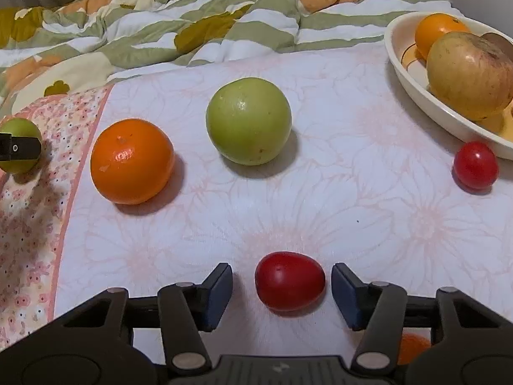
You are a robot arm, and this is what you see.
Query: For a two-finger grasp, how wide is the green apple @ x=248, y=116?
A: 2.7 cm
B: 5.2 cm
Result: B
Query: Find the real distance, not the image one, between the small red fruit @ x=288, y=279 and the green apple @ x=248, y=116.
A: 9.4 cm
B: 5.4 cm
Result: A
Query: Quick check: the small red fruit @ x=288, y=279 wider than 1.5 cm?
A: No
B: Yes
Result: B
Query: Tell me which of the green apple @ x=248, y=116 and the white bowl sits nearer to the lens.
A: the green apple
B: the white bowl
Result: A
